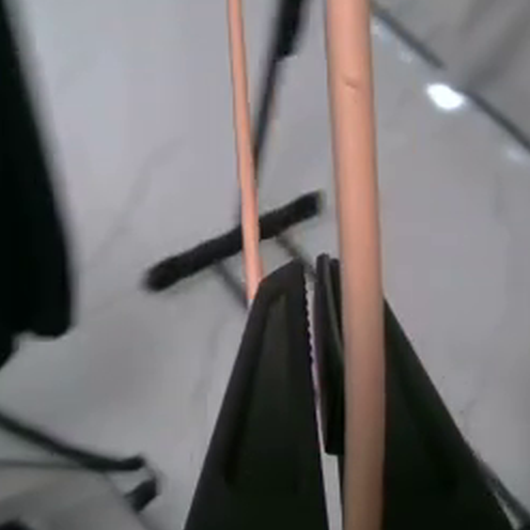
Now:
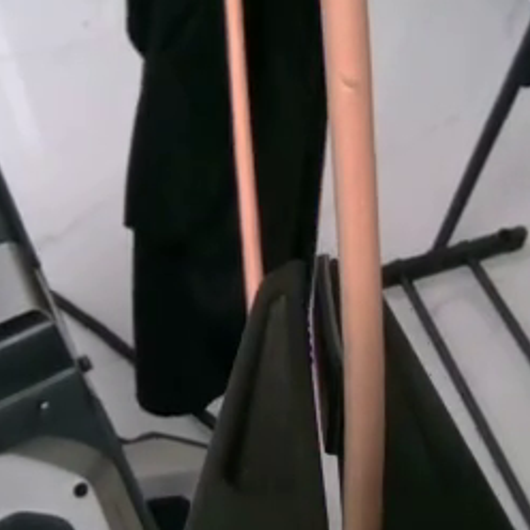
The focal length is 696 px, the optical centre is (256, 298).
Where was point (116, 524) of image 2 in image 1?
out of view
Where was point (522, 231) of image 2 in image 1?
[320, 195]
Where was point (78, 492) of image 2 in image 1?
out of view
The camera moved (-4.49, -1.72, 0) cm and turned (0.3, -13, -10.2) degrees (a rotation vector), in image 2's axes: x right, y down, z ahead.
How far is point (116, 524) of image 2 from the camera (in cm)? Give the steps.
In image 1: out of view, so can't triangulate
Depth ≈ 34.5 cm
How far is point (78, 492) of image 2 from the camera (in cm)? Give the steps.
In image 1: out of view, so can't triangulate
Depth ≈ 35.2 cm
